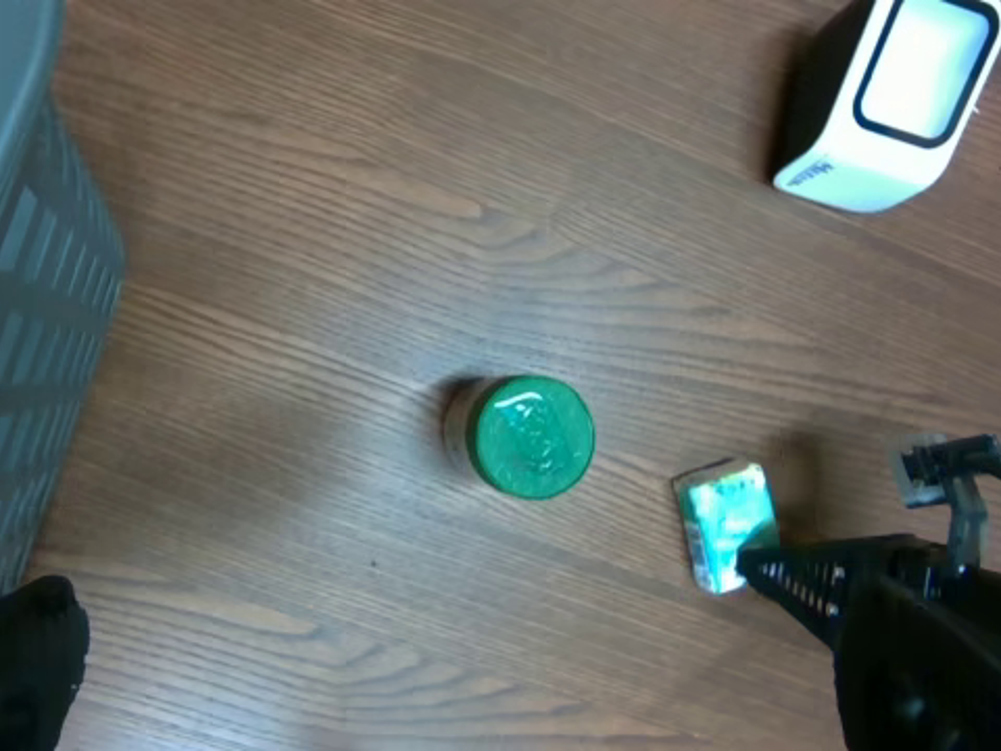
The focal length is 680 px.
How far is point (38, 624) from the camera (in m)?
0.081
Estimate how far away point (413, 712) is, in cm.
42.4
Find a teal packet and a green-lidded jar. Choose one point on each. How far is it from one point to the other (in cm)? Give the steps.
Teal packet: at (720, 491), depth: about 42.9 cm
Green-lidded jar: at (518, 418), depth: about 35.0 cm
Offset in the image plane: about 15.0 cm
Depth offset = 42.9 - 35.0 = 7.9 cm
Straight-line distance = sqrt(offset in the image plane^2 + depth offset^2) = sqrt(15.0^2 + 7.9^2) = 17.0 cm
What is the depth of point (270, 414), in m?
0.415
